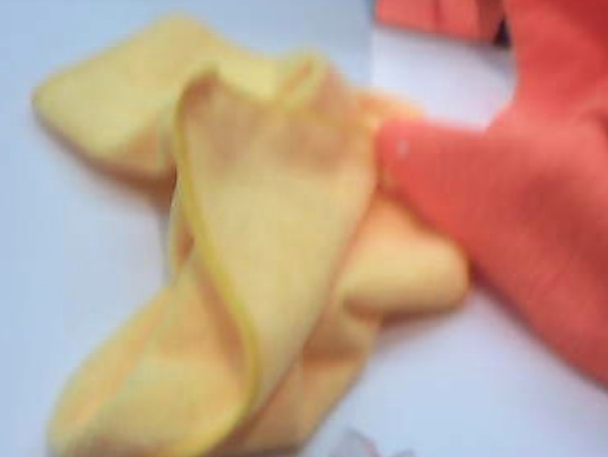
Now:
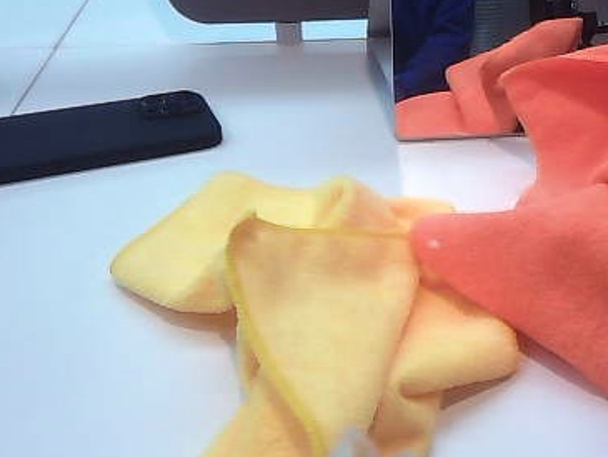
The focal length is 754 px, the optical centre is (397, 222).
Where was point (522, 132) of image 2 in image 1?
[504, 45]
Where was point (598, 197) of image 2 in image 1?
[588, 136]
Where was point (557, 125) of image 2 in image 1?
[547, 47]
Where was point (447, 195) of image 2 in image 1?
[417, 96]
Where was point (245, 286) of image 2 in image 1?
[192, 153]
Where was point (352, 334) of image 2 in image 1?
[301, 233]
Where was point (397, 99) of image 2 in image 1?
out of view
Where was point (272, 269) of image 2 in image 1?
[223, 142]
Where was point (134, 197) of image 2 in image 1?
[68, 20]
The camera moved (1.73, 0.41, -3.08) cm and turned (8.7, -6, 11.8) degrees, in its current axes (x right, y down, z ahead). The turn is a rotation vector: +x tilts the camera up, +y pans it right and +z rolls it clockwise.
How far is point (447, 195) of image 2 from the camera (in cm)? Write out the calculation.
Same point in image 1: (417, 96)
Lens distortion: small
Corrected for the turn = (417, 96) rotated by (-8.7, 6, -11.8) degrees = (481, 201)
Disparity in x = 481 - 447 = 34 px
Pixels from centre = 481 - 397 = 84 px
Depth = (focal length * move right - pixels from centre * move ahead) / disparity = (754 * 1.73 - 84 * (-3.08)) / 34 = (1304.42 - (-258.72)) / 34 = 1563.14 / 34 = 46.0 cm
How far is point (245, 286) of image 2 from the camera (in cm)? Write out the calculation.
Same point in image 1: (192, 153)
Lens distortion: small
Corrected for the turn = (192, 153) rotated by (-8.7, 6, -11.8) degrees = (276, 302)
Disparity in x = 276 - 245 = 31 px
Pixels from centre = 276 - 397 = -121 px
Depth = (focal length * move right - pixels from centre * move ahead) / disparity = (754 * 1.73 - (-121) * (-3.08)) / 31 = (1304.42 - 372.68) / 31 = 931.74 / 31 = 30.1 cm
